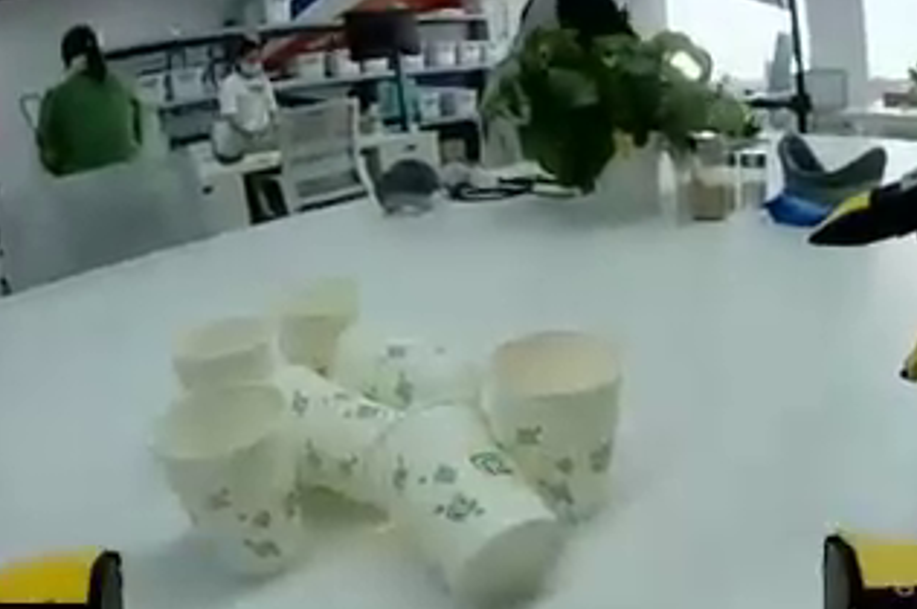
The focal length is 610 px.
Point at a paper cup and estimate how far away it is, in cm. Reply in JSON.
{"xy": [555, 384], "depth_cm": 27.6}
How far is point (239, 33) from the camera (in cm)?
511.7
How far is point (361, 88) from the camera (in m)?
5.621
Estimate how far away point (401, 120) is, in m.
4.357
